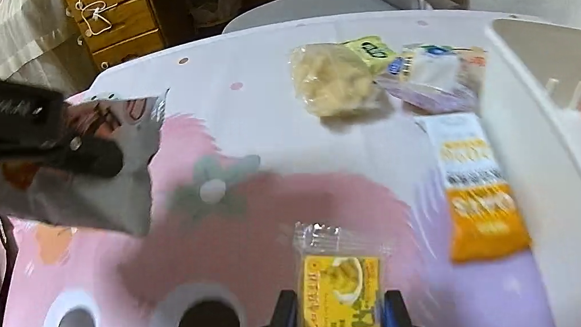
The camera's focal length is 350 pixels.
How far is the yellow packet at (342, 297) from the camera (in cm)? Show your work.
Actual span ~ 2.7 cm
Edge pixels: (298, 299), (382, 297)
Apparent span = sqrt((382 - 298)**2 + (299 - 297)**2) = 84 px
Distance = focal length * actual span / apparent span = 350 * 2.7 / 84 = 11.3 cm
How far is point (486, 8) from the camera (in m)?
0.528
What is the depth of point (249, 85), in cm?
31.7
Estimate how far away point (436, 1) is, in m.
0.578
